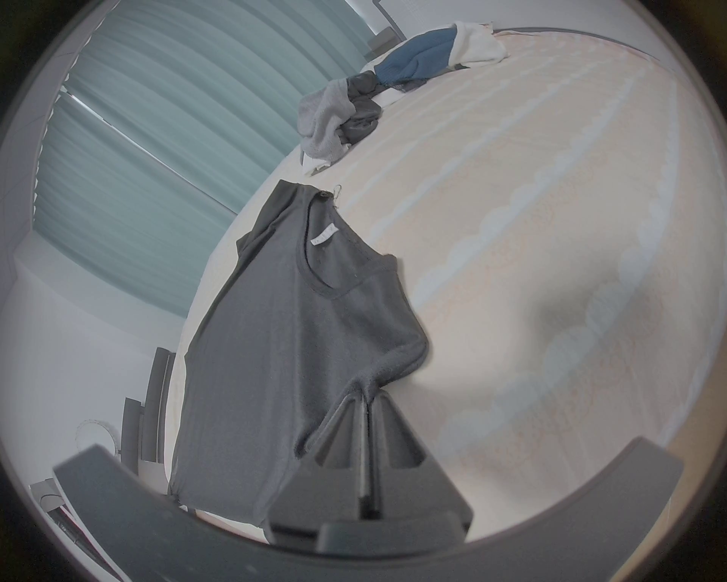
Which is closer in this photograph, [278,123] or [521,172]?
[521,172]

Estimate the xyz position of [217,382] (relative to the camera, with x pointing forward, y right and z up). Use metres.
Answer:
(0.230, -0.214, -0.134)

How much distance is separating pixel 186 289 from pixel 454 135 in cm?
253.9

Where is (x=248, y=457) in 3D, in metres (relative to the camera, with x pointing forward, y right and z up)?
(0.134, -0.110, -0.159)

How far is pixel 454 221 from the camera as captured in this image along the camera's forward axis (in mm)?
123

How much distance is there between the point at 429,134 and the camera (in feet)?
0.611

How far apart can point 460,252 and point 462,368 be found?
68 mm

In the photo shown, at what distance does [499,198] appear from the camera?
10.7cm

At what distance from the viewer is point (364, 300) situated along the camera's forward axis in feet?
0.424

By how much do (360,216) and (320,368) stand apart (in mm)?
147

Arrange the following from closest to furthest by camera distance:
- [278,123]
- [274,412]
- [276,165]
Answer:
[274,412] → [278,123] → [276,165]

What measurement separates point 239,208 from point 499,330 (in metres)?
1.773

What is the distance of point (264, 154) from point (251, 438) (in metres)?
1.600

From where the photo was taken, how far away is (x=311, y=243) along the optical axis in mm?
210

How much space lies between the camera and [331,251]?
0.194 metres

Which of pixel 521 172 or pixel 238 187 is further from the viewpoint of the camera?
pixel 238 187

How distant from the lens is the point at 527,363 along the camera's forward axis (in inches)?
2.69

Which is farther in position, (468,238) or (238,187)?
(238,187)

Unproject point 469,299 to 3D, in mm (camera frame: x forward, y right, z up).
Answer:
(98, 57, -5)

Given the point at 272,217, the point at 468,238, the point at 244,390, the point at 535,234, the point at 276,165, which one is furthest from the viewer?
the point at 276,165

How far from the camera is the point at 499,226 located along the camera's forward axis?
101 millimetres

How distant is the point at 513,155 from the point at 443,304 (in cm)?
13.4

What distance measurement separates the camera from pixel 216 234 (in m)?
1.413
